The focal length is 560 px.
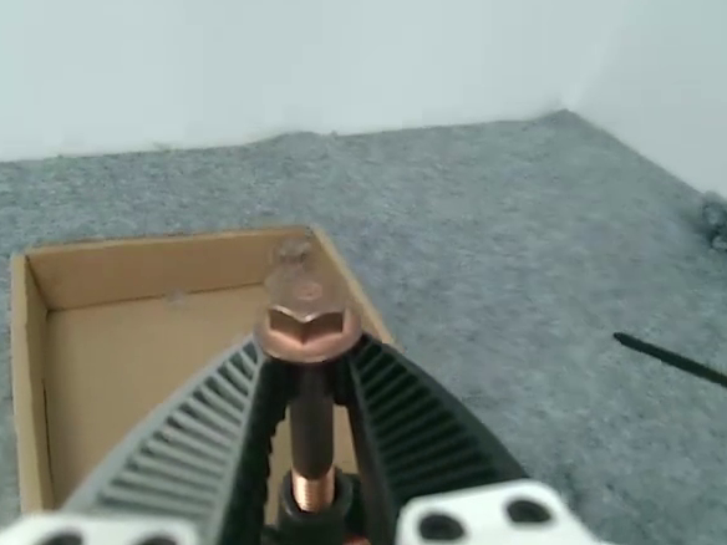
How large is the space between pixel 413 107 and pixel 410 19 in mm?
87

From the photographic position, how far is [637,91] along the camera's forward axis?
0.644m

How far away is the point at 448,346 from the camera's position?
0.354 meters

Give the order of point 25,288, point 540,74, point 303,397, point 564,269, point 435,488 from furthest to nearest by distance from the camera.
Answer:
point 540,74 → point 564,269 → point 25,288 → point 303,397 → point 435,488

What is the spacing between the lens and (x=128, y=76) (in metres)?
0.390

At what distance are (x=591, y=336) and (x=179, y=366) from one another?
26.8 cm

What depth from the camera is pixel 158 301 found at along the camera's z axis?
1.054 ft

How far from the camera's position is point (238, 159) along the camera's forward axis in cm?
46.2

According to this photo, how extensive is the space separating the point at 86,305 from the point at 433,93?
381 mm

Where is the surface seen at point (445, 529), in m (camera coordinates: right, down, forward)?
(0.011, 0.034, 0.075)

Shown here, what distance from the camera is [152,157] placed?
17.26 inches

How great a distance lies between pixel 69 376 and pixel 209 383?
0.211 meters

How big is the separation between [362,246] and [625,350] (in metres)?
0.194

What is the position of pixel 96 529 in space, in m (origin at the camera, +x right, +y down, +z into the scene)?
(-0.034, 0.032, 0.071)

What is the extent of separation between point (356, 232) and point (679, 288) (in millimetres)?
262

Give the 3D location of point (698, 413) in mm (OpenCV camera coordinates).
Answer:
(207, 87, 349)

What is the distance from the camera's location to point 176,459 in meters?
0.086

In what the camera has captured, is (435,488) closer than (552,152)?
Yes

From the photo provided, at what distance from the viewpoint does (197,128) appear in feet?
1.464

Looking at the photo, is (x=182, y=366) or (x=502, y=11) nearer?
(x=182, y=366)

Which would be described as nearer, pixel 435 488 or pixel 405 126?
pixel 435 488

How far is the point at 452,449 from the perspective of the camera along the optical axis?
0.297 feet

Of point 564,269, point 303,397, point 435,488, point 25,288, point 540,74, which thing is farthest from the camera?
point 540,74
